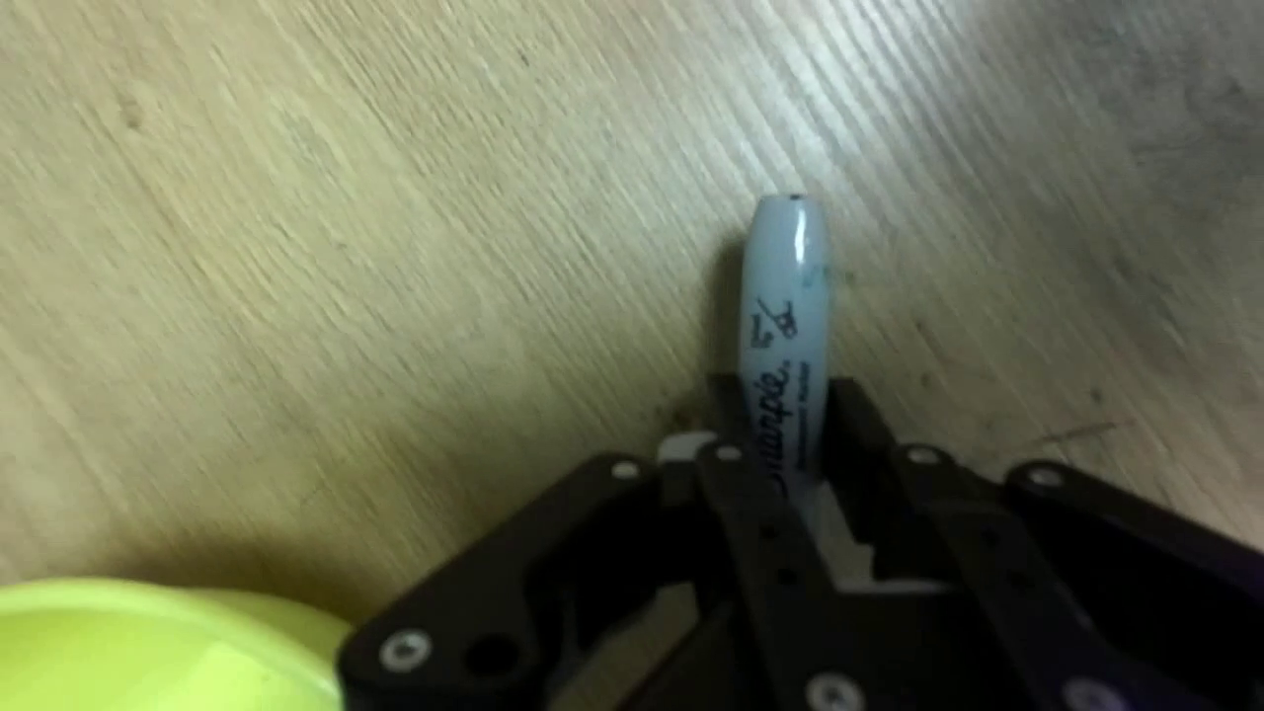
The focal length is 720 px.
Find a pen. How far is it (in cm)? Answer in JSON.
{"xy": [786, 337], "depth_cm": 15.5}
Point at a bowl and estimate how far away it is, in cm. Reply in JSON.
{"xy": [148, 652], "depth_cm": 21.3}
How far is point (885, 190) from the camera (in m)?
0.19
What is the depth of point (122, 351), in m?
0.22
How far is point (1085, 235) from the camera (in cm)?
19.1
